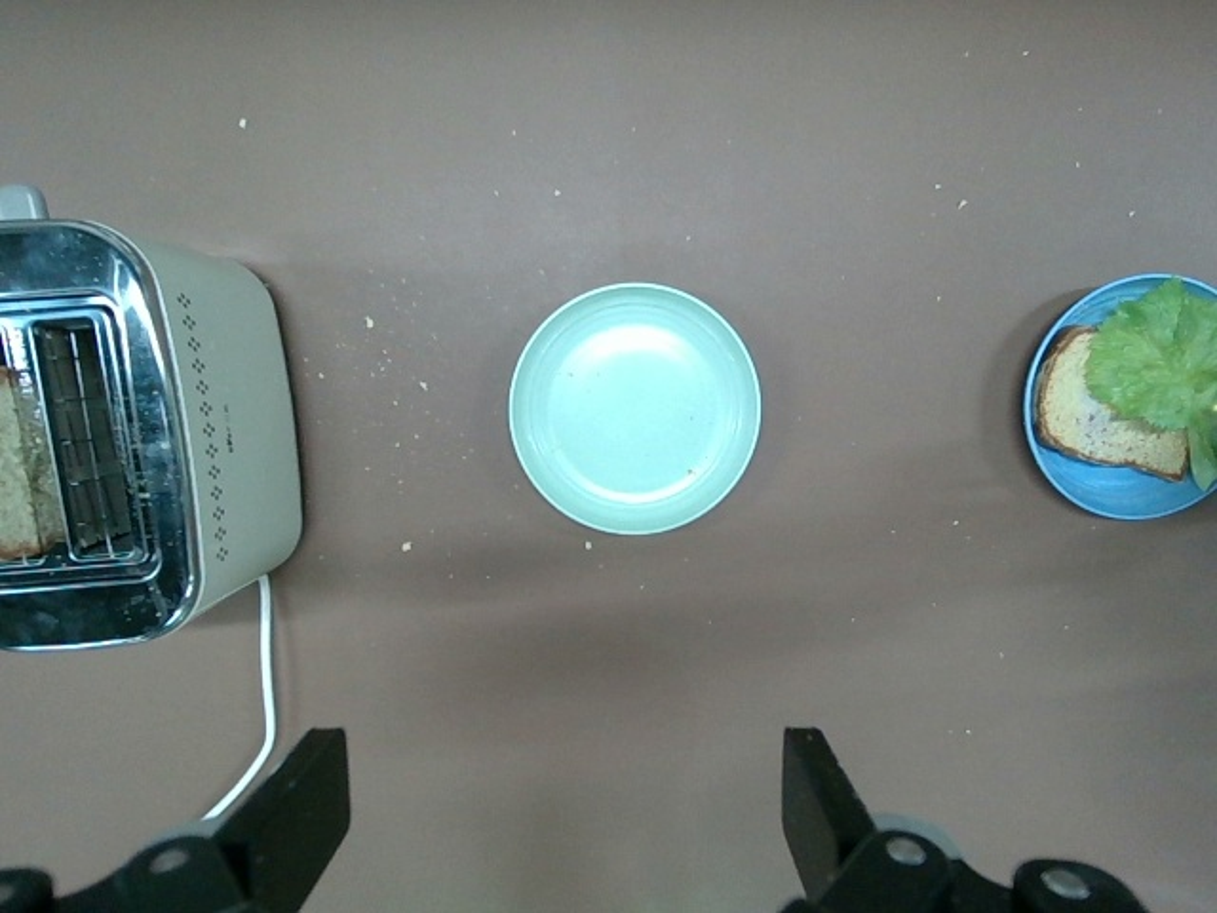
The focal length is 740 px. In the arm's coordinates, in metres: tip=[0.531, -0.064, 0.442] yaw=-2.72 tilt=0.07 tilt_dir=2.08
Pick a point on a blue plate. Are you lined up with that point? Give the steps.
Blue plate: pixel (636, 390)
Going straight down, the gripper lands at: (598, 452)
Offset right in the picture: about 0.031 m
Offset up in the picture: about 0.050 m
Picture right, in the arm's axes = (cos(yaw), sin(yaw)) = (cos(-2.72), sin(-2.72)) = (-0.912, -0.409)
Picture up, in the arm's axes = (-sin(yaw), cos(yaw)) = (0.409, -0.912)
Move = offset right * picture right + offset up * picture up = 0.031 * (-0.912, -0.409) + 0.050 * (0.409, -0.912) = (-0.008, -0.058) m
Target = tip + move = (0.531, -0.064) + (-0.008, -0.058) = (0.523, -0.122) m
Distance to move = sqrt((-0.008)^2 + (-0.058)^2) = 0.059 m
Lined up (within 0.02 m)? 0.059 >= 0.02, so no
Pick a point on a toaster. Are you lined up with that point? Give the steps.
Toaster: pixel (149, 465)
Going straight down, the gripper lands at: (598, 452)
Offset right in the picture: about -0.255 m
Offset up in the picture: about 0.025 m
Picture right, in the arm's axes = (cos(yaw), sin(yaw)) = (cos(-2.72), sin(-2.72)) = (-0.912, -0.409)
Picture up, in the arm's axes = (-sin(yaw), cos(yaw)) = (0.409, -0.912)
Move = offset right * picture right + offset up * picture up = -0.255 * (-0.912, -0.409) + 0.025 * (0.409, -0.912) = (0.243, 0.081) m
Target = tip + move = (0.531, -0.064) + (0.243, 0.081) = (0.774, 0.017) m
Distance to move = sqrt(0.243^2 + 0.081^2) = 0.256 m
Lined up (within 0.02 m)? 0.256 >= 0.02, so no
